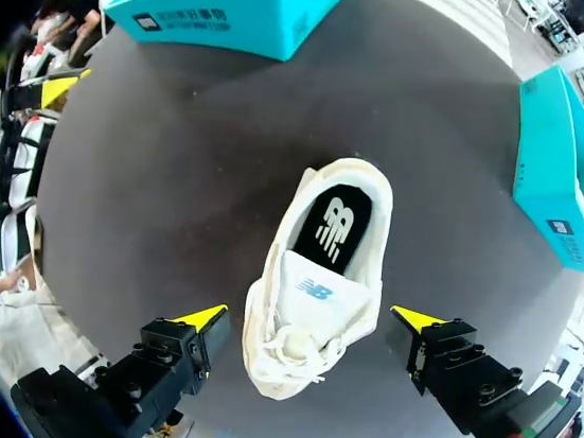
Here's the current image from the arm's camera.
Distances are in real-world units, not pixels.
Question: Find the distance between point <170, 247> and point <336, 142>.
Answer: ~25.4cm.

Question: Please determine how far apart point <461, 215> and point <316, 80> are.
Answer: ~26.9cm.

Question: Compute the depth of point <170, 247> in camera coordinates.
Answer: ~27.0cm.

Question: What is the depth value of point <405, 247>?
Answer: ~25.0cm.

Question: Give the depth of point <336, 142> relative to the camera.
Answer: ~25.2cm.

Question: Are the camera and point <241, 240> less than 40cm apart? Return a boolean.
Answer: True

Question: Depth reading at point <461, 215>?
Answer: ~24.3cm.

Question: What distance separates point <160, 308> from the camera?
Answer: ~27.4cm.

